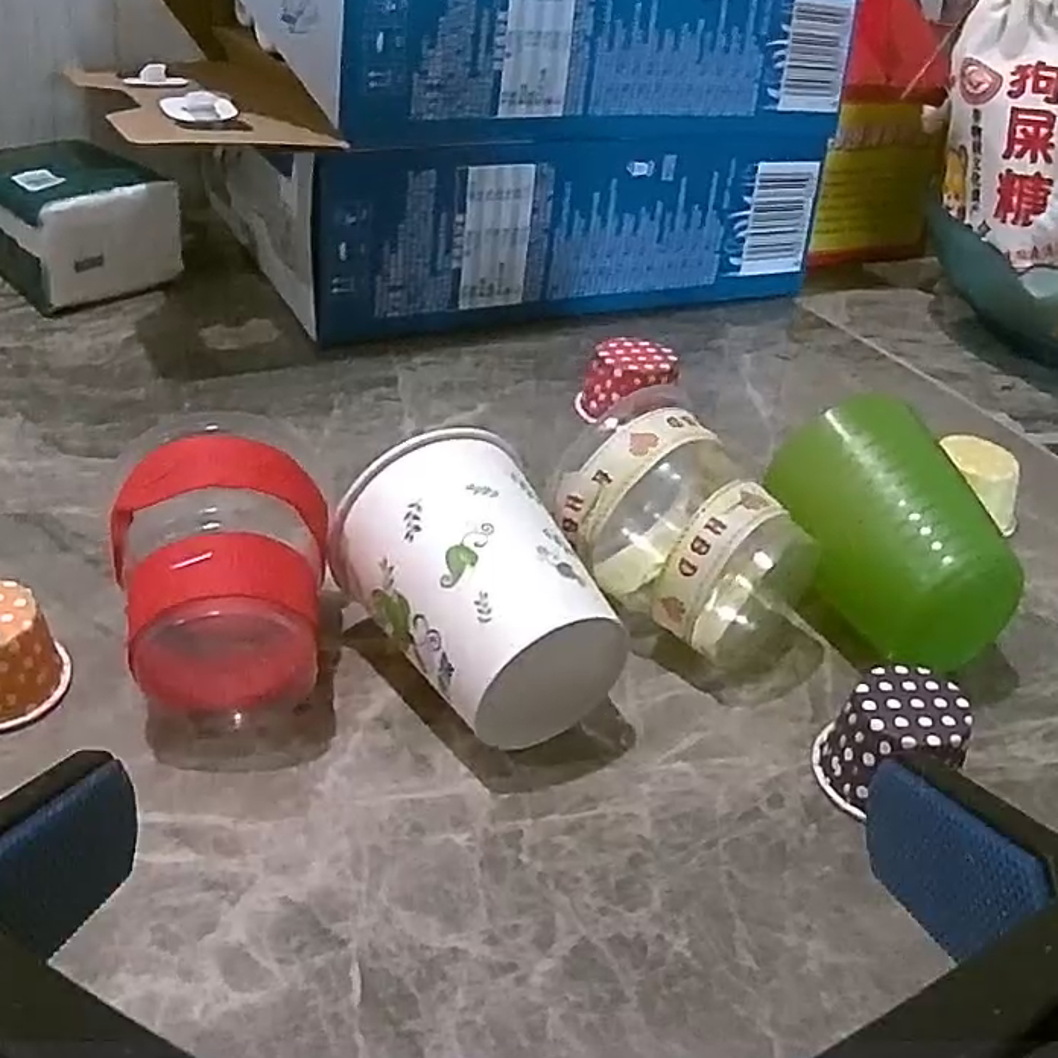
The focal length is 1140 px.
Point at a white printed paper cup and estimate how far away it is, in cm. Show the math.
Location: (443, 538)
Edges: (385, 453), (562, 731)
Span in pixels = √((562 - 385)² + (731 - 453)²) = 330 px
Actual span ≈ 10.0 cm
Depth = focal length · actual span / span in pixels = 1140 · 10.0 / 330 = 34.5 cm
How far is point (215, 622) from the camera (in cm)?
30.5
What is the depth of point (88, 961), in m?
0.256
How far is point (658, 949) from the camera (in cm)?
27.6
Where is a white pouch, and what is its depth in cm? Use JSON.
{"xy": [1034, 113], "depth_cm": 55.2}
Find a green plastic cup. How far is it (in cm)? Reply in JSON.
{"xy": [917, 566], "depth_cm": 34.8}
